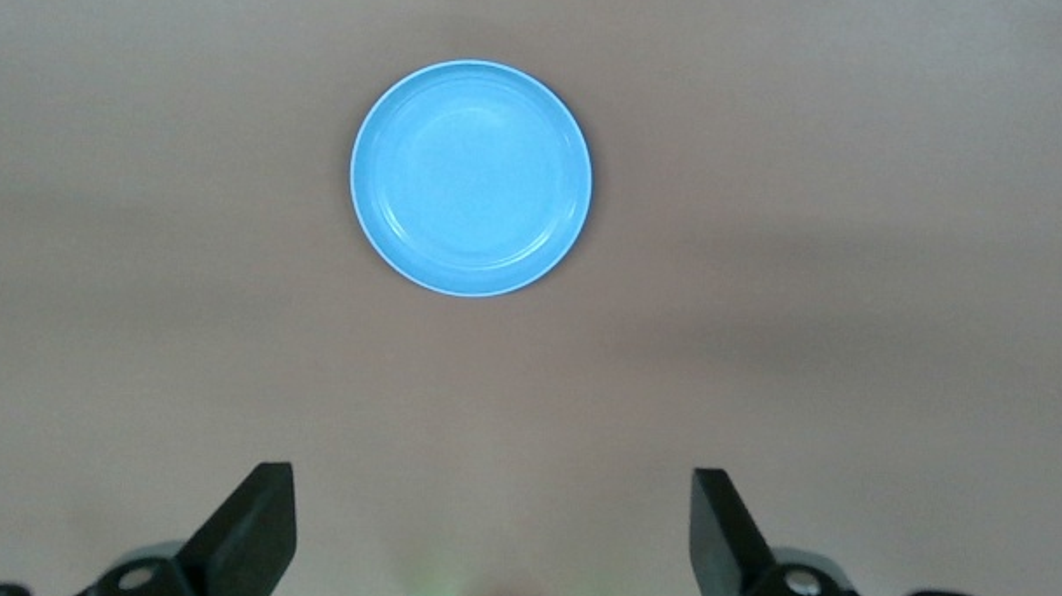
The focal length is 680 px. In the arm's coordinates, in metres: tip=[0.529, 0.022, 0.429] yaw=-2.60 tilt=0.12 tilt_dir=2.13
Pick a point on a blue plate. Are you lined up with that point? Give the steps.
Blue plate: pixel (471, 175)
Spot straight below the gripper: (524, 189)
Error right in the image: about -0.044 m
Error up in the image: about 0.012 m
Image right, in the arm's axes = (cos(yaw), sin(yaw)) = (cos(-2.60), sin(-2.60)) = (-0.857, -0.516)
Image up, in the arm's axes = (-sin(yaw), cos(yaw)) = (0.516, -0.857)
Move = error right * image right + error up * image up = -0.044 * (-0.857, -0.516) + 0.012 * (0.516, -0.857) = (0.044, 0.012) m
Target = tip + move = (0.529, 0.022) + (0.044, 0.012) = (0.573, 0.034) m
Distance to move = sqrt(0.044^2 + 0.012^2) = 0.046 m
Lined up (within 0.02 m)? 0.046 >= 0.02, so no
